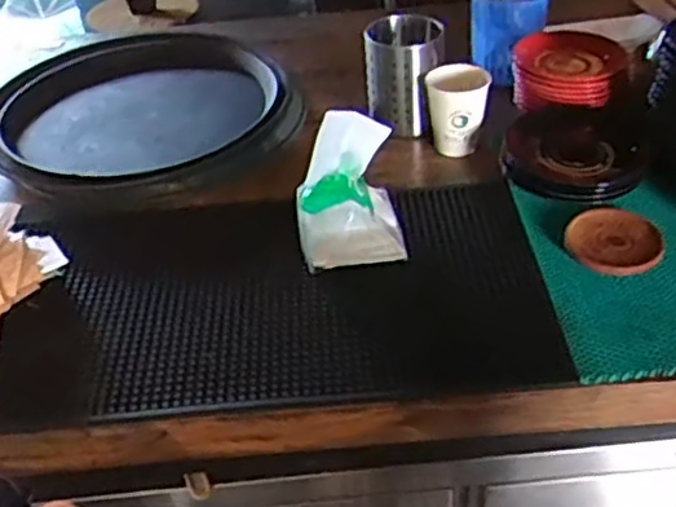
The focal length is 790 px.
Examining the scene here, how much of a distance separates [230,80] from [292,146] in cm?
16.6

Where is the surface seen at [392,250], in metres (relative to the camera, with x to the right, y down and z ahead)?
(0.056, -0.003, 0.817)

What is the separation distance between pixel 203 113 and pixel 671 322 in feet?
2.059

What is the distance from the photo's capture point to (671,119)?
897mm

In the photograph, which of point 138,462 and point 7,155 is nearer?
point 138,462

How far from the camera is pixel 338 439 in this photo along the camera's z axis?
0.714 m

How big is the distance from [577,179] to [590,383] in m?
0.250

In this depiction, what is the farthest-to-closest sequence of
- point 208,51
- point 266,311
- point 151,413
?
point 208,51
point 266,311
point 151,413

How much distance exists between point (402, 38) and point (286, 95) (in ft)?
0.538

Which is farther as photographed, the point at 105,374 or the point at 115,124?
the point at 115,124

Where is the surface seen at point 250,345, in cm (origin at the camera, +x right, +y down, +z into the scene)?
(-8.1, 8.5, 73.1)

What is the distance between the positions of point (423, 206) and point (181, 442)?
1.162ft

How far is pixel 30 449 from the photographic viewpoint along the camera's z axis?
70.2cm

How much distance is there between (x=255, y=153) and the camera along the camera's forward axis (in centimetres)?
99.8

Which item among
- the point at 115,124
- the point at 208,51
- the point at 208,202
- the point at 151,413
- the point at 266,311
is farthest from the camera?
the point at 208,51

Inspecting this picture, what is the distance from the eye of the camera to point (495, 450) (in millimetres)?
779

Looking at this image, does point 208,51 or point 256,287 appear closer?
point 256,287

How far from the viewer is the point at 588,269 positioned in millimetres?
796

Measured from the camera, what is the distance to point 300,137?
40.35 inches

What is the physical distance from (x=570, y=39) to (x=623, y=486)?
0.584 m

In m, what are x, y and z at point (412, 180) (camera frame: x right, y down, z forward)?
(0.093, -0.091, 0.981)

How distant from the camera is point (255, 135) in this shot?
99.9cm

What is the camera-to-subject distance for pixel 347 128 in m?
0.791
